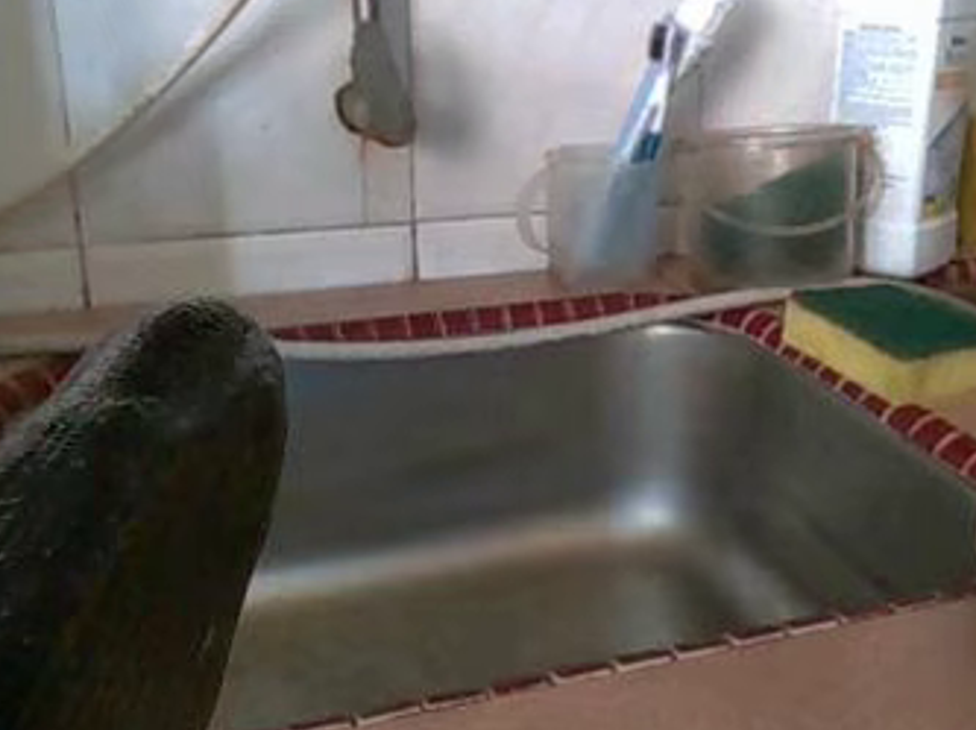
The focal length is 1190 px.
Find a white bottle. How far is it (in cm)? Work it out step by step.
Pixel: (910, 7)
Opposite edges: (837, 87), (968, 93)
Apparent size = √((968 - 837)² + (93 - 87)²) = 131 px
True size ≈ 7.8 cm
Distance from the camera = focal length × true size / apparent size = 1190 × 7.8 / 131 = 70.9 cm
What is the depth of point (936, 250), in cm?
74.1
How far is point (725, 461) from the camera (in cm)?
67.7
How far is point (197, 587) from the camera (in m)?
0.08
